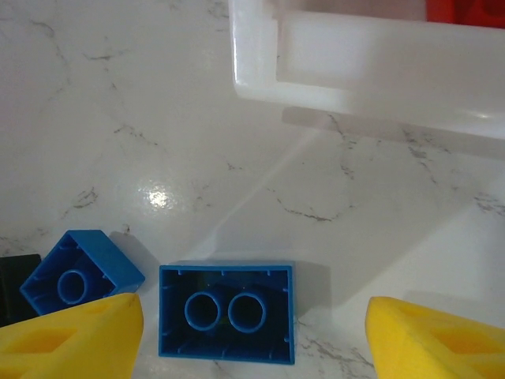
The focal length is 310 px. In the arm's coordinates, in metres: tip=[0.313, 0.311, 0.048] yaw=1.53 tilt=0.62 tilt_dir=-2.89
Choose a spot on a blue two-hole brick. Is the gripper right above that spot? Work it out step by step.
Blue two-hole brick: at (226, 312)
Spot straight below the gripper: (263, 302)
Error right in the image: about -0.014 m
Error up in the image: about -0.004 m
Image right, in the arm's axes = (cos(yaw), sin(yaw)) = (cos(1.53), sin(1.53)) = (0.041, 0.999)
Image up, in the arm's axes = (-sin(yaw), cos(yaw)) = (-0.999, 0.041)
Move = error right * image right + error up * image up = -0.014 * (0.041, 0.999) + (-0.004) * (-0.999, 0.041) = (0.003, -0.014) m
Target = tip + move = (0.313, 0.311) + (0.003, -0.014) = (0.316, 0.297) m
Distance to move = sqrt(0.003^2 + (-0.014)^2) = 0.014 m
Lined up (within 0.02 m)? 0.014 < 0.02, so yes
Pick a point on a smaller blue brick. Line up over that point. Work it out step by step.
Smaller blue brick: at (80, 279)
Spot straight below the gripper: (263, 302)
Error right in the image: about -0.075 m
Error up in the image: about 0.005 m
Image right, in the arm's axes = (cos(yaw), sin(yaw)) = (cos(1.53), sin(1.53)) = (0.041, 0.999)
Image up, in the arm's axes = (-sin(yaw), cos(yaw)) = (-0.999, 0.041)
Move = error right * image right + error up * image up = -0.075 * (0.041, 0.999) + 0.005 * (-0.999, 0.041) = (-0.008, -0.075) m
Target = tip + move = (0.313, 0.311) + (-0.008, -0.075) = (0.305, 0.236) m
Distance to move = sqrt((-0.008)^2 + (-0.075)^2) = 0.075 m
Lined up to begin with (within 0.02 m)? 0.075 >= 0.02, so no
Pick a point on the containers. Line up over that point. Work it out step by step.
Containers: at (379, 66)
Spot straight below the gripper: (263, 302)
Error right in the image: about 0.037 m
Error up in the image: about 0.071 m
Image right, in the arm's axes = (cos(yaw), sin(yaw)) = (cos(1.53), sin(1.53)) = (0.041, 0.999)
Image up, in the arm's axes = (-sin(yaw), cos(yaw)) = (-0.999, 0.041)
Move = error right * image right + error up * image up = 0.037 * (0.041, 0.999) + 0.071 * (-0.999, 0.041) = (-0.069, 0.040) m
Target = tip + move = (0.313, 0.311) + (-0.069, 0.040) = (0.244, 0.351) m
Distance to move = sqrt((-0.069)^2 + 0.040^2) = 0.080 m
Lined up to begin with (within 0.02 m)? 0.080 >= 0.02, so no
